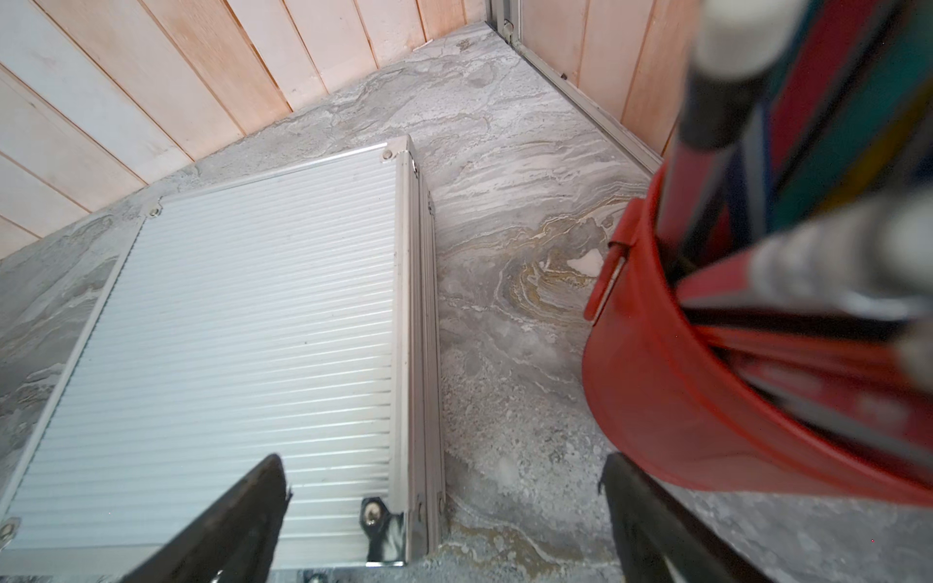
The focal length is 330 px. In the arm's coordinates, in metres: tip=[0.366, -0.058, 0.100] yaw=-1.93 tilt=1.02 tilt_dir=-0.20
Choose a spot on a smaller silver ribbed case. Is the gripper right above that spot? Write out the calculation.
Smaller silver ribbed case: at (243, 327)
Going straight down, the gripper lands at: (490, 484)
Offset right in the image ~ -0.122 m
Offset up in the image ~ 0.067 m
Image right, in the arm's axes = (cos(yaw), sin(yaw)) = (cos(-1.93), sin(-1.93)) = (-0.352, -0.936)
Image up, in the arm's axes = (-sin(yaw), cos(yaw)) = (0.936, -0.352)
Move = offset right * image right + offset up * image up = -0.122 * (-0.352, -0.936) + 0.067 * (0.936, -0.352) = (0.106, 0.091) m
Goal = tip + move = (0.366, -0.058) + (0.106, 0.091) = (0.472, 0.033) m
Length of the move = sqrt(0.106**2 + 0.091**2) = 0.140 m
Lined up (within 0.02 m)? 0.140 >= 0.02, so no
